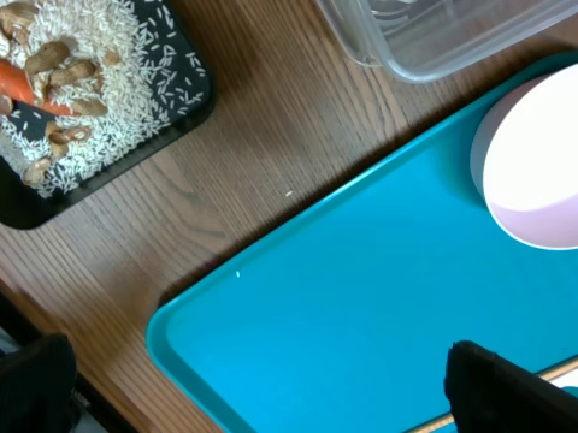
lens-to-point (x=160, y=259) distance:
32 cm
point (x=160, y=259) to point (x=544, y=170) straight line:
30 cm
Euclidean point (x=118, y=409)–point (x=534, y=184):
42 cm
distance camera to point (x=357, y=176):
30 cm
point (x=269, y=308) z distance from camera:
34 cm
